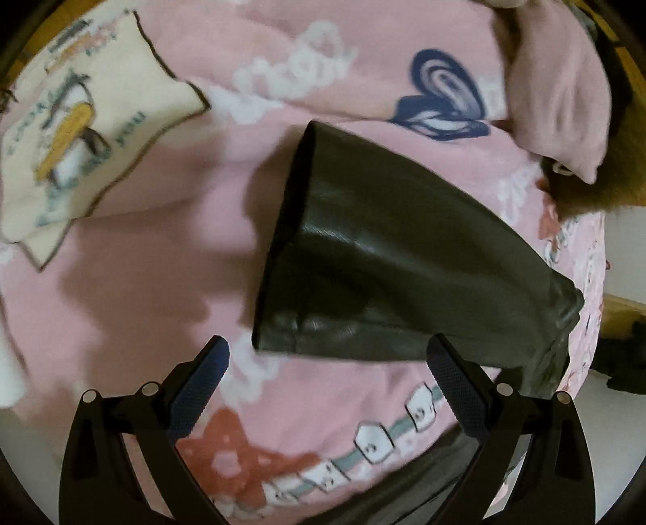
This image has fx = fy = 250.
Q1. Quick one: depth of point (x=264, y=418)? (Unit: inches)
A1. About 5.9 in.

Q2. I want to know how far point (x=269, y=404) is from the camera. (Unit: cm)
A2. Its depth is about 14.8 cm.

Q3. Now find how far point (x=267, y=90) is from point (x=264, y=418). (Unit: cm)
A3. Roughly 20.6 cm in a straight line.

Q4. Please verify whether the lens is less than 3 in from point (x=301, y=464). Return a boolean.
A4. false

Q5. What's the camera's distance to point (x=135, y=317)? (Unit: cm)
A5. Around 11.2 cm.

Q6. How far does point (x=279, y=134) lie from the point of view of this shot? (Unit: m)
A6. About 0.113 m from the camera.

